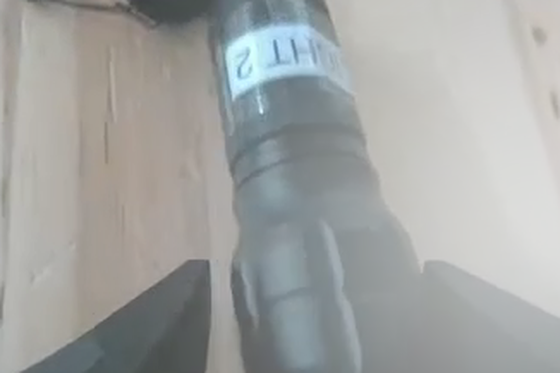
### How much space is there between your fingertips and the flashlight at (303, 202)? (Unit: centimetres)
About 1.9 centimeters from the flashlight at (303, 202).

